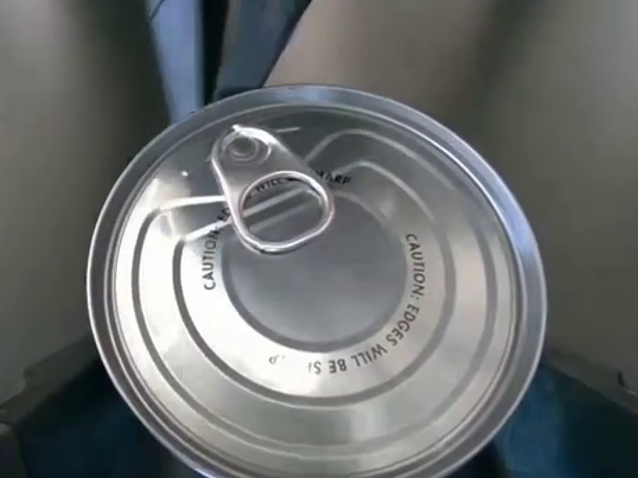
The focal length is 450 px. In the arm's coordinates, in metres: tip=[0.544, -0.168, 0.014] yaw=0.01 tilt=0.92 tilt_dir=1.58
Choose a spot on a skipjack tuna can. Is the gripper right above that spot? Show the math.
Skipjack tuna can: at (318, 283)
Where the gripper would land: (306, 333)
Offset right in the image ≈ 0.000 m
Offset up in the image ≈ -0.003 m
Image right, in the arm's axes = (cos(yaw), sin(yaw)) = (cos(0.01), sin(0.01)) = (1.000, 0.010)
Image up, in the arm's axes = (-sin(yaw), cos(yaw)) = (-0.010, 1.000)
Move = offset right · image right + offset up · image up = 0.000 · (1.000, 0.010) + (-0.003) · (-0.010, 1.000) = (0.000, -0.003) m
Goal = tip + move = (0.544, -0.168) + (0.000, -0.003) = (0.544, -0.171) m
Distance to move = √(0.000² + (-0.003)²) = 0.003 m
Lined up (within 0.02 m)? 0.003 < 0.02, so yes
